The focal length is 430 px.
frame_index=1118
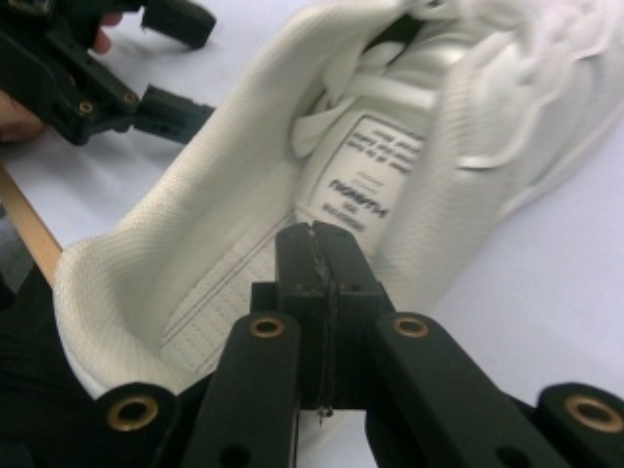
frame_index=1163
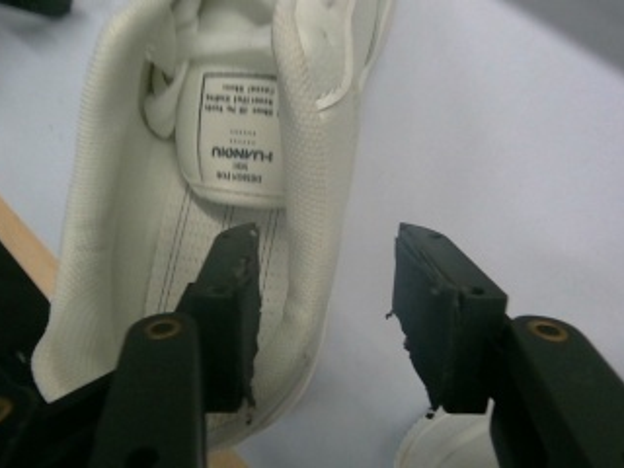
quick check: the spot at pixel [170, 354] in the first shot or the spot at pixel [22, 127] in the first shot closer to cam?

spot at pixel [170, 354] in the first shot

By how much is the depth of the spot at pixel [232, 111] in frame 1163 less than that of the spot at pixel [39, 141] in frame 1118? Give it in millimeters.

94

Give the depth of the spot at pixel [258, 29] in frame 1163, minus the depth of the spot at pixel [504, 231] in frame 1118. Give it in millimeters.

-36

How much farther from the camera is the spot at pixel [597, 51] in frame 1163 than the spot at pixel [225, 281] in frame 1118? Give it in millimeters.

36

